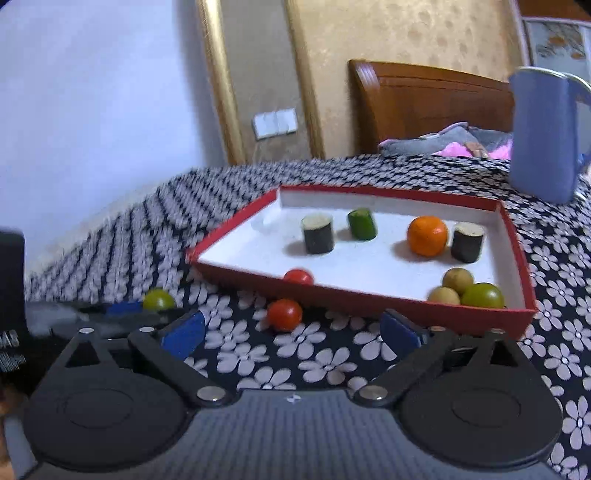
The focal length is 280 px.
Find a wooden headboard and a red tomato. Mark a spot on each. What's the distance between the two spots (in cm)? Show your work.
Wooden headboard: pixel (403, 100), depth ≈ 113.0 cm
Red tomato: pixel (284, 314), depth ≈ 20.5 cm
Gap across the image ≈ 93.0 cm
Depth gap = 113.0 − 20.5 = 92.5 cm
Straight-line distance = √(gap across the image² + depth gap²) = √(93.0² + 92.5²) = 131.2 cm
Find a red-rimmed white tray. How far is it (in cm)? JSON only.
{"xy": [364, 279], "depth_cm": 24.7}
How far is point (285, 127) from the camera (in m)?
1.037
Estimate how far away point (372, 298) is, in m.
0.185
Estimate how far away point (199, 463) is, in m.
0.035
